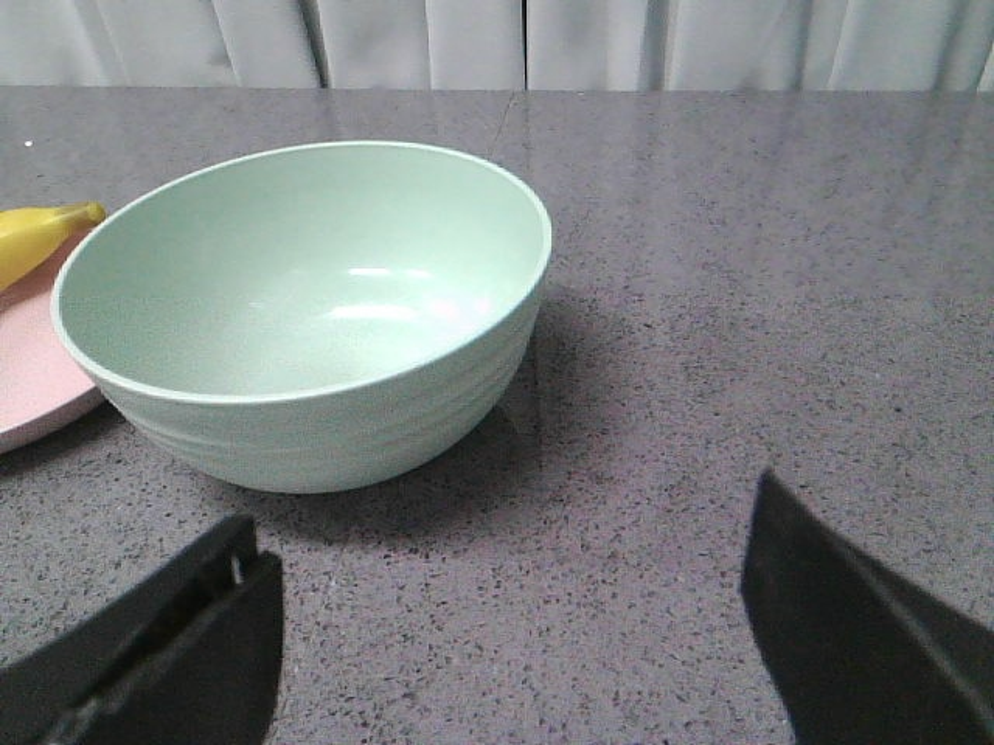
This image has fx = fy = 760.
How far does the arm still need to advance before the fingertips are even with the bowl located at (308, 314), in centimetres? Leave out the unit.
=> 28.8
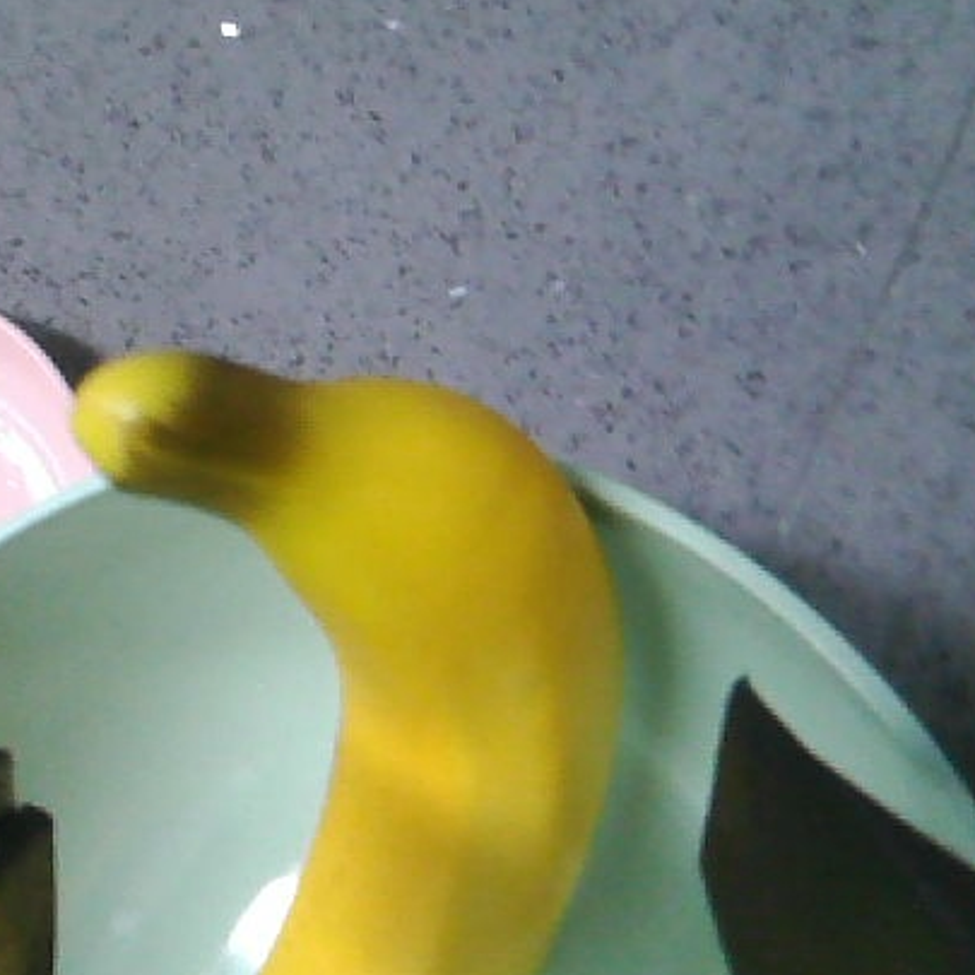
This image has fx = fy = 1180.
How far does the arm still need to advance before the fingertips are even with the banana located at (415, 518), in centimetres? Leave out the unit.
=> 2.7
